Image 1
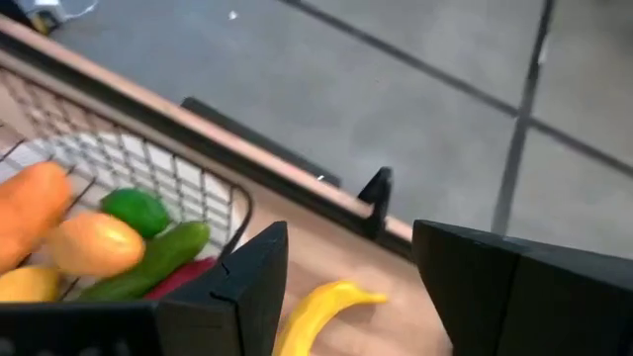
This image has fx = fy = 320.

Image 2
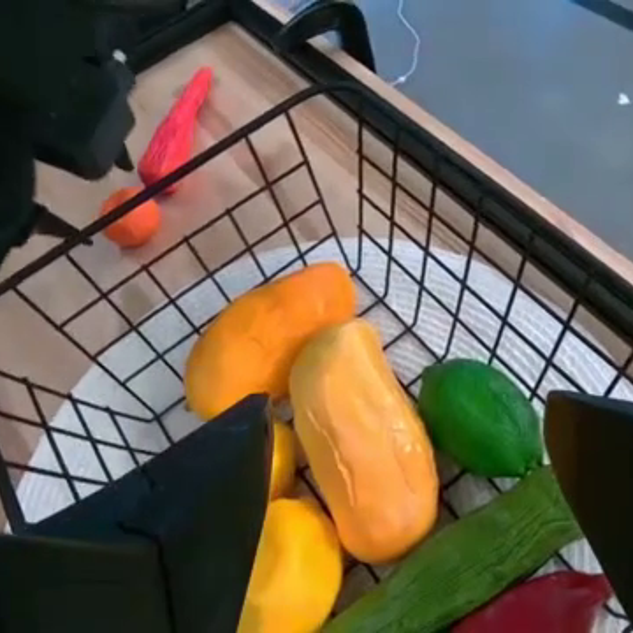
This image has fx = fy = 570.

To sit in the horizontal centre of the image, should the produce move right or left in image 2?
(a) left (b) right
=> (a)
